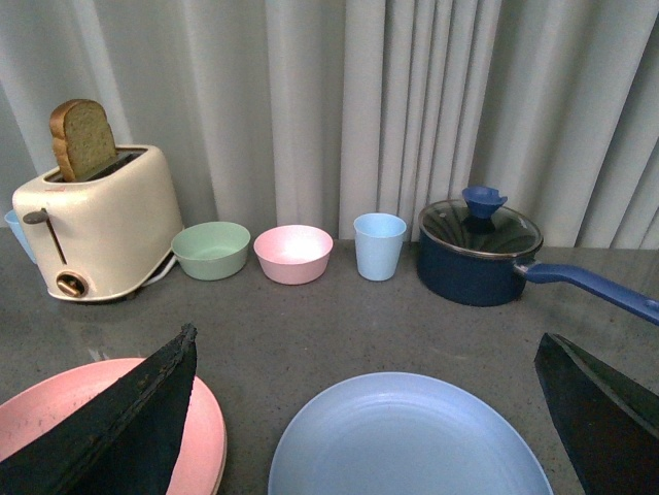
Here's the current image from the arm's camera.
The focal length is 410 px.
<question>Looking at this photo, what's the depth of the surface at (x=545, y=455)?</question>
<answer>14.5 in from the camera.</answer>
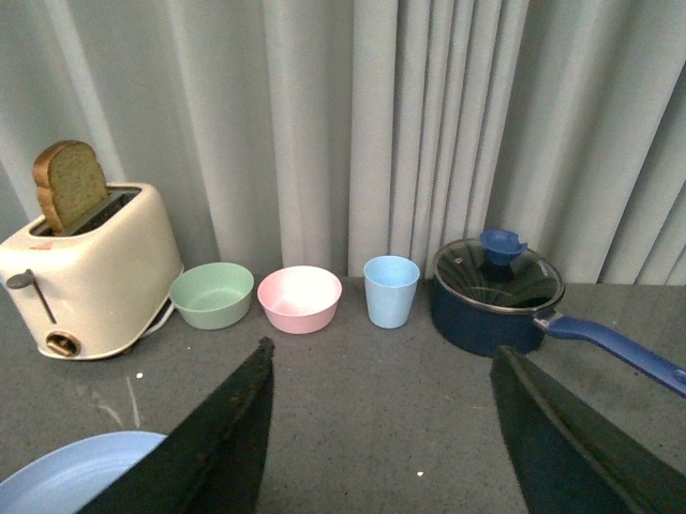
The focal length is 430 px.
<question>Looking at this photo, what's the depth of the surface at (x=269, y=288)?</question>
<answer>24.2 in from the camera.</answer>
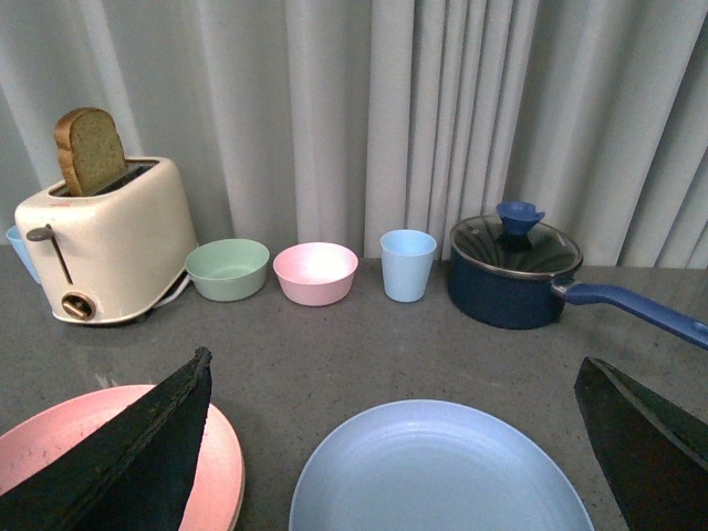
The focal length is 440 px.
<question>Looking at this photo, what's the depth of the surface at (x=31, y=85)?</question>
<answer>23.1 in from the camera.</answer>
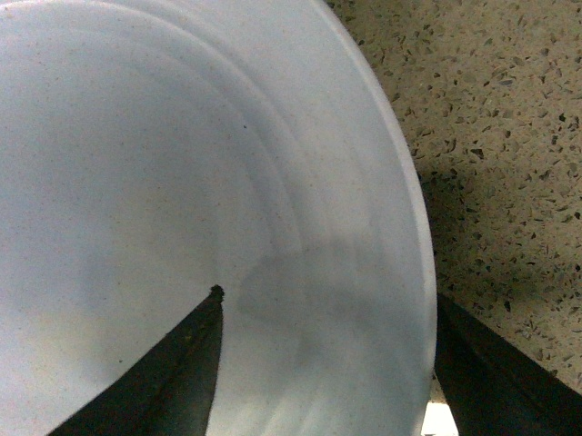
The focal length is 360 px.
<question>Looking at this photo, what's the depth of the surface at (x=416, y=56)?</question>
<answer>4.2 in from the camera.</answer>
